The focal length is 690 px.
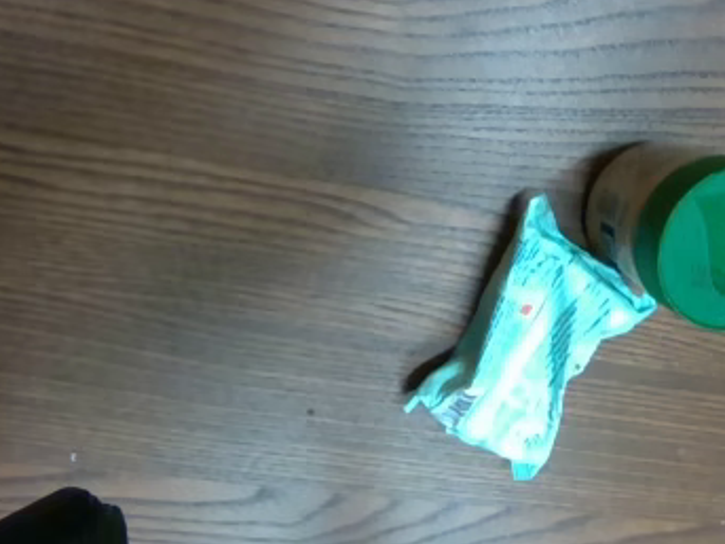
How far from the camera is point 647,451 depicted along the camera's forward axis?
36.2 cm

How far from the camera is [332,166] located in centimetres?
31.8

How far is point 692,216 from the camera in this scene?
240 mm

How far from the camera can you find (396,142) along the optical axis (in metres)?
0.316

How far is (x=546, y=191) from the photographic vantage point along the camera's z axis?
0.322 metres

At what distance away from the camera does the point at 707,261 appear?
0.245 m

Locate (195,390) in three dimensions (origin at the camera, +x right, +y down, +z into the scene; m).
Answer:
(-0.081, 0.058, 0.347)

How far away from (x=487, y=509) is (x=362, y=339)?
12.2 cm

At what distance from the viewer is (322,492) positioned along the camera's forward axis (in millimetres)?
364

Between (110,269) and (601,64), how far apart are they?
244 mm

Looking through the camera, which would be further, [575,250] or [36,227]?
[36,227]

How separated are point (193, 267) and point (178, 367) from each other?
0.051 metres

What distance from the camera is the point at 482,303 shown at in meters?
0.318

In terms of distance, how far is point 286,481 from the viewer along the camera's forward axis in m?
0.362

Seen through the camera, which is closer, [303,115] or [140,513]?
[303,115]

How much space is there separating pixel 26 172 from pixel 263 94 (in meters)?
0.109

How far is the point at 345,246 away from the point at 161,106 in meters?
0.100

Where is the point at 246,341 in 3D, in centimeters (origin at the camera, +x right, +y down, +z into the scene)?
(-5.5, 3.4, 34.1)

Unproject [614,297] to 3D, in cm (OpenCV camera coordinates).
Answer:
(11.2, 1.1, 29.5)

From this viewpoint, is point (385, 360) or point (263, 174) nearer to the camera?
point (263, 174)

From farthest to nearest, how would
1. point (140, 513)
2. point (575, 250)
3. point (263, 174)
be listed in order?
1. point (140, 513)
2. point (263, 174)
3. point (575, 250)

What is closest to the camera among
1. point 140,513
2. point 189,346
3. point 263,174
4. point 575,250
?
point 575,250

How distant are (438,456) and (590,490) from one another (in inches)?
3.55
